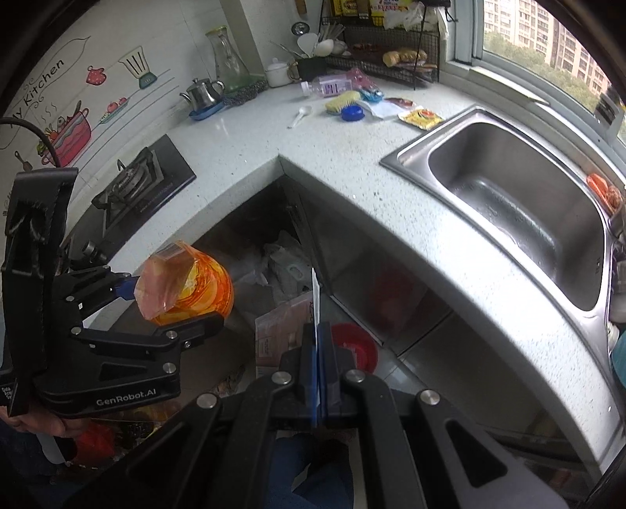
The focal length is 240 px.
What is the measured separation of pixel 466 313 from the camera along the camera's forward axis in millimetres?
230

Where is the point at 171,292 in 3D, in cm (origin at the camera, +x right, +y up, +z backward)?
(-9.1, -1.6, -13.0)

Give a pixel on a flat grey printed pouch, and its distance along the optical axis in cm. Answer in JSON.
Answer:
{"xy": [284, 329], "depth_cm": 14.2}

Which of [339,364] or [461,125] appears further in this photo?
[461,125]

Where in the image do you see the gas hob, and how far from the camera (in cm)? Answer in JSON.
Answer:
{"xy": [145, 184], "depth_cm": 42.8}

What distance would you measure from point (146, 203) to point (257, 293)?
468 millimetres

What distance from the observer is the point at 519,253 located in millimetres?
216

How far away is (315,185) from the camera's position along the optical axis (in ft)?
1.102

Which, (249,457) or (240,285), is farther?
(240,285)

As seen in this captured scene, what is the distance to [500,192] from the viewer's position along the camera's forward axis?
453mm

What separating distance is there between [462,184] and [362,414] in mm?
588

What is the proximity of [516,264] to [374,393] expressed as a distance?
271mm

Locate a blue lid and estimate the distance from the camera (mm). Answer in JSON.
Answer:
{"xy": [352, 114], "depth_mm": 377}

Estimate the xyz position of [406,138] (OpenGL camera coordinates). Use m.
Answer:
(0.154, 0.219, -0.347)

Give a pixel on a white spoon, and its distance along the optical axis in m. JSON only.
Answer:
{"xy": [300, 114], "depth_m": 0.425}

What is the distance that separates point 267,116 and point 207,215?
0.289 meters

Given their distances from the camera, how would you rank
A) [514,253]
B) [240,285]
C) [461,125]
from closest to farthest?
[514,253] → [461,125] → [240,285]

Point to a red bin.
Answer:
(358, 349)

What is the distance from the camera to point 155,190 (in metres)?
0.406

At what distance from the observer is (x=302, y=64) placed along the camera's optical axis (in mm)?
486

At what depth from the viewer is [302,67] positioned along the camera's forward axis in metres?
0.493

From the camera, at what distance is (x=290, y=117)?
43.8 cm

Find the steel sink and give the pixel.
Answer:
(517, 188)
